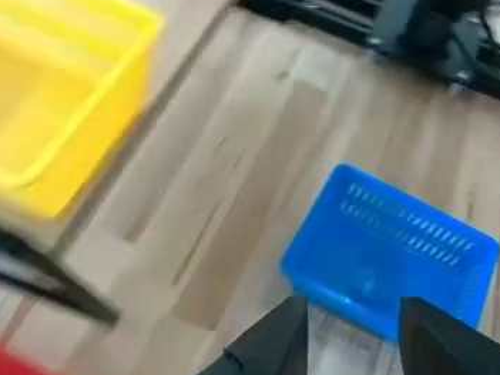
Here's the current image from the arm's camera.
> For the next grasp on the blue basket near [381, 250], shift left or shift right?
right
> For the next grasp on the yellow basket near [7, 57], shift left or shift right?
left
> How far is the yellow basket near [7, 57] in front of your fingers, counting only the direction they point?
around 0.194 meters
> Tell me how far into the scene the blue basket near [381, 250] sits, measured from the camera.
around 0.429 meters
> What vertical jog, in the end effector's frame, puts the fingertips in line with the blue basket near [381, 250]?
down by 0.101 meters
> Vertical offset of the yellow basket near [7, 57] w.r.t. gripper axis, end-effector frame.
up by 0.063 meters
